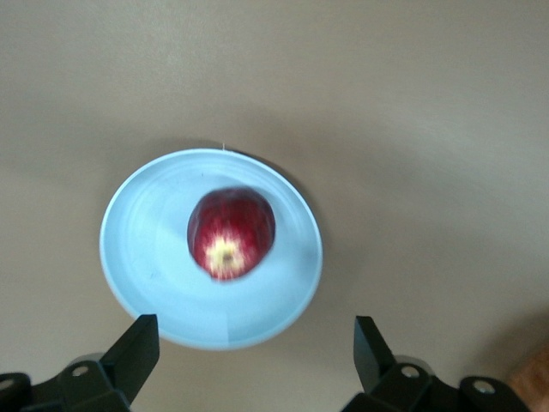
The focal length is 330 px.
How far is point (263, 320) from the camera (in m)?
0.337
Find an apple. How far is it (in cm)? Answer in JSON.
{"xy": [230, 234], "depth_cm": 23.3}
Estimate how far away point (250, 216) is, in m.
0.245
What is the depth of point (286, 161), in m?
0.300
